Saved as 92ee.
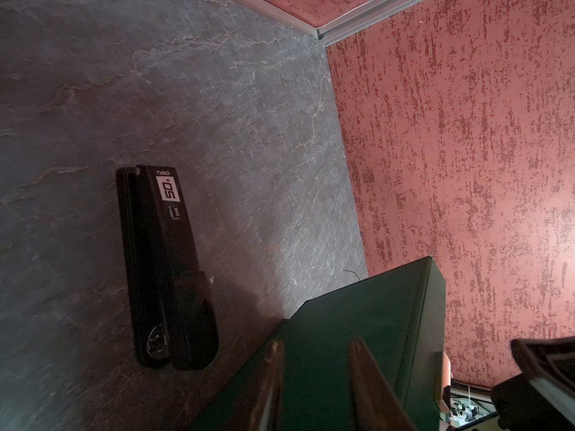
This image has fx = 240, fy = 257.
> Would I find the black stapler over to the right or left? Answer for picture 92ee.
Left.
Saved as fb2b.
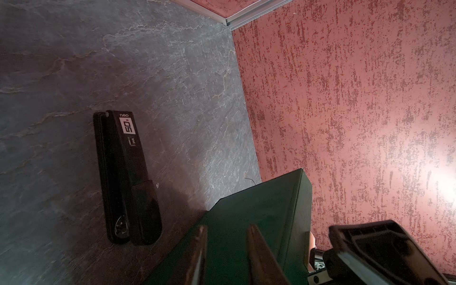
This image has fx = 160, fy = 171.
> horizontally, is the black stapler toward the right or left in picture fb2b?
Left.
